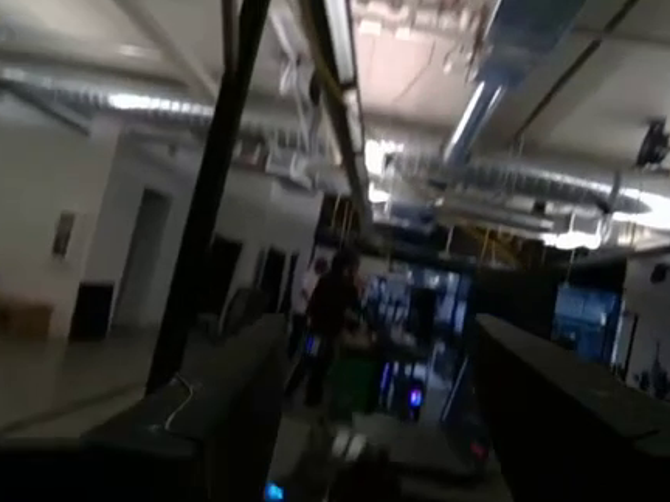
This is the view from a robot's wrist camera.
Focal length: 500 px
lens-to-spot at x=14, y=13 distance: 4.09 m
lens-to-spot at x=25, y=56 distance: 4.59 m
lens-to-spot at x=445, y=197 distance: 5.57 m
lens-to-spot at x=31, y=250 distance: 5.20 m
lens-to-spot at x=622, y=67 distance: 3.10 m
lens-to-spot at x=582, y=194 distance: 4.50 m
